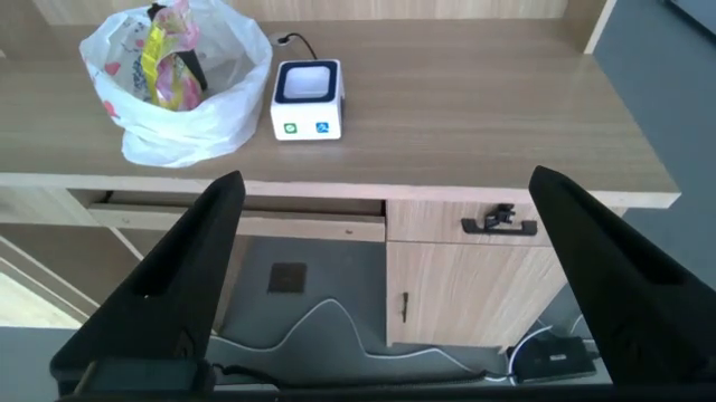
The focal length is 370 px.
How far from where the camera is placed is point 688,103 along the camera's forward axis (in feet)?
5.339

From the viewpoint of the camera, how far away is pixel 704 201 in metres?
1.306

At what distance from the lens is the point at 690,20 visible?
6.599ft

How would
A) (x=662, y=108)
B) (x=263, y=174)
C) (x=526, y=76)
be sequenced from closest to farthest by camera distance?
(x=263, y=174) < (x=526, y=76) < (x=662, y=108)

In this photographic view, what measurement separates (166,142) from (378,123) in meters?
0.297

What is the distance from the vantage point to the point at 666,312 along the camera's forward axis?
6.8 cm

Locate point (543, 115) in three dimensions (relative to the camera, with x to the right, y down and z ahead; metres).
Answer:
(0.284, -0.130, 0.547)

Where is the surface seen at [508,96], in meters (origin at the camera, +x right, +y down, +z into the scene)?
(0.245, -0.168, 0.579)

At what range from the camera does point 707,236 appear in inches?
48.24

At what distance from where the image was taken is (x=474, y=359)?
0.999 metres

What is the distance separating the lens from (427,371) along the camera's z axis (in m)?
0.978

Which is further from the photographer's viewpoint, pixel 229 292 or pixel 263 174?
pixel 229 292

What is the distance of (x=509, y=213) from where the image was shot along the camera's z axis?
49.4 centimetres

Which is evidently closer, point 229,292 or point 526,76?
point 526,76

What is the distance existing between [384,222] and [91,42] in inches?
20.43

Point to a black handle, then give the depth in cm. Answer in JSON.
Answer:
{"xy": [501, 219], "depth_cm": 50.6}

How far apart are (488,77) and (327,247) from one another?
2.478 ft

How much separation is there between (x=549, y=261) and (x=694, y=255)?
3.174ft
